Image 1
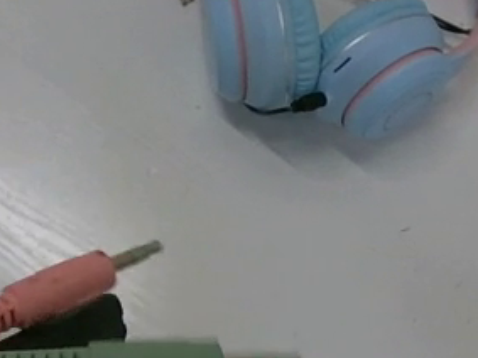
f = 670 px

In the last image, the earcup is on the right.
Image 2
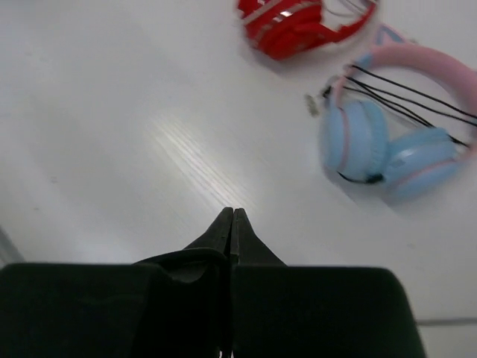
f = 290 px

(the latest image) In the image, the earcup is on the right.
